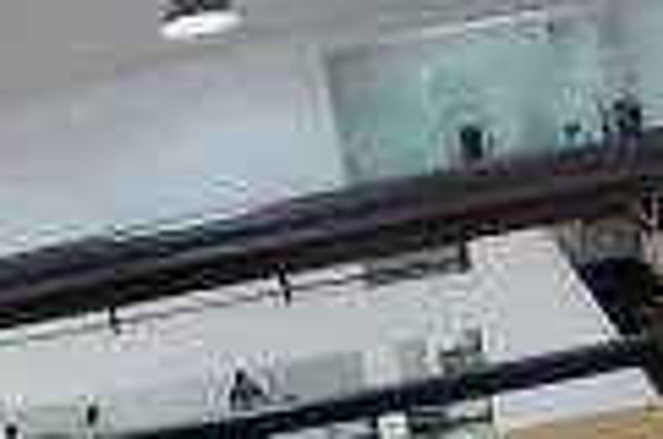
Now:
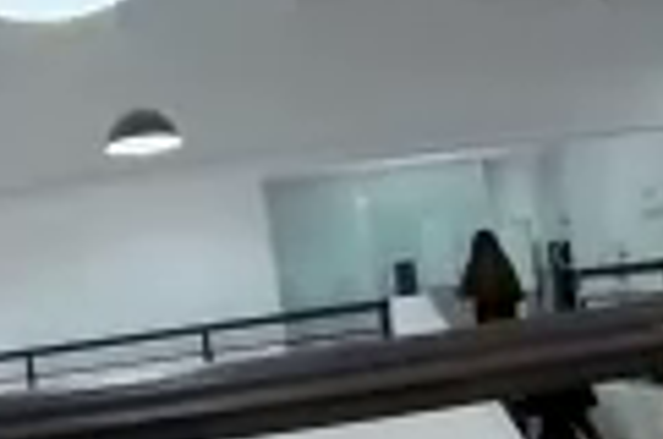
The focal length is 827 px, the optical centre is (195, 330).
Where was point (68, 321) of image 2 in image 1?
[137, 205]
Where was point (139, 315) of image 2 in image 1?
[208, 196]
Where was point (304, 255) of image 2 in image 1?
[368, 127]
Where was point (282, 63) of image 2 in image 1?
out of view
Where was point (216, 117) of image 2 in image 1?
out of view
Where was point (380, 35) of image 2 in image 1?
out of view
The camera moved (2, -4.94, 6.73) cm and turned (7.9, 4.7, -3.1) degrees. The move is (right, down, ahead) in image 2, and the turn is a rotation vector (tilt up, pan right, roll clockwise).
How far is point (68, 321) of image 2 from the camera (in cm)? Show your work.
Same point in image 1: (137, 205)
Lens distortion: small
Without the rotation = (137, 205) rotated by (-7.9, -4.7, 3.1) degrees = (73, 315)
Parallax in y = 315 - 321 = -6 px, too small to triangulate
Estimated depth ~ 594.9 cm
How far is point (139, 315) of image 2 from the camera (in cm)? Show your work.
Same point in image 1: (208, 196)
Lens distortion: small
Without the rotation = (208, 196) rotated by (-7.9, -4.7, 3.1) degrees = (144, 310)
Parallax in x = 144 - 139 = 5 px, too small to triangulate
Estimated depth ~ 594.8 cm
